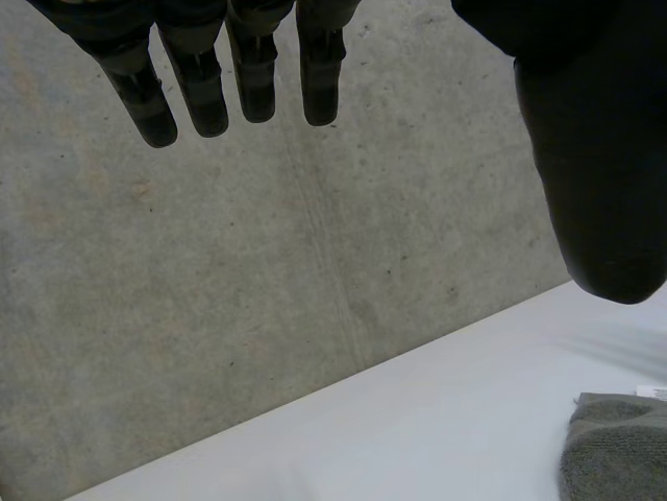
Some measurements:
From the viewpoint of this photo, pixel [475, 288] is 0.80 meters away.
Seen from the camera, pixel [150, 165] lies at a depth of 0.63 meters.
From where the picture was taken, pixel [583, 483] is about 0.35 meters away.
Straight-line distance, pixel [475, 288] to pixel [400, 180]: 0.26 meters.
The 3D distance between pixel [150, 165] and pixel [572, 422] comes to 0.65 meters.
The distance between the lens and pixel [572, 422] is 0.43 meters.
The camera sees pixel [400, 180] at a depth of 0.74 meters.
